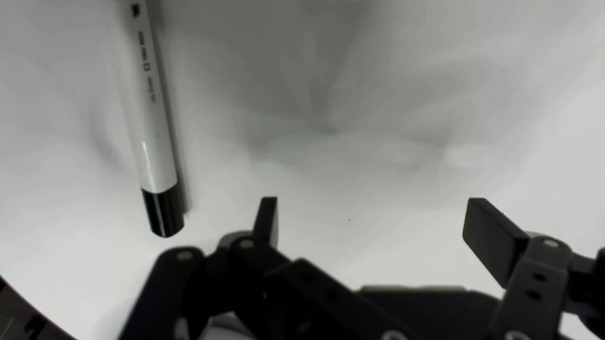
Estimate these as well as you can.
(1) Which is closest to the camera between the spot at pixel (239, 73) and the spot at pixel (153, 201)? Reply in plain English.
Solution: Between the spot at pixel (239, 73) and the spot at pixel (153, 201), the one more in the foreground is the spot at pixel (239, 73).
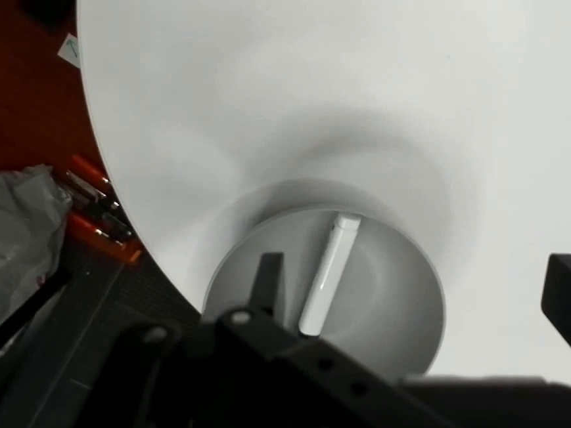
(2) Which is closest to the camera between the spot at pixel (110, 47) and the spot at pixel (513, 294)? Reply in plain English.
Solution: Between the spot at pixel (110, 47) and the spot at pixel (513, 294), the one more in the foreground is the spot at pixel (110, 47).
